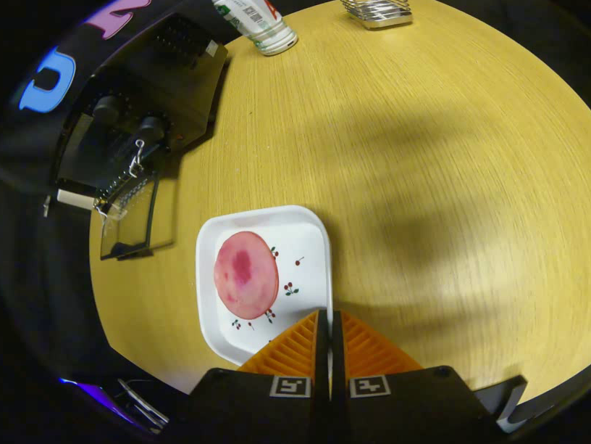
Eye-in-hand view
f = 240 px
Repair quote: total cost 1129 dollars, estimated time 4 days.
Which is nearer to us in this shot, the wooden table at x=444, y=187 or the spot at x=246, y=274?
the wooden table

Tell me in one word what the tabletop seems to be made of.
Wood

From where this photo was taken, how far away is the toaster oven at x=143, y=136 (centimeters)?
21.4 cm

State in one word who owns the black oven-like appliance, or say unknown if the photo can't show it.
Unknown

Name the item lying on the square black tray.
The tray is white, not black, and a round pink slice that looks like ham lies on it.

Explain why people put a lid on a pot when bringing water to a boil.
A lid traps heat and steam, so the water boils faster and uses less energy.

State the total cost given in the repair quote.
The total cost in the repair quote is 1129 dollars.

what's the real distance the toaster oven at x=143, y=136 to the spot at x=246, y=274
Answer in centimeters.
21.0 cm

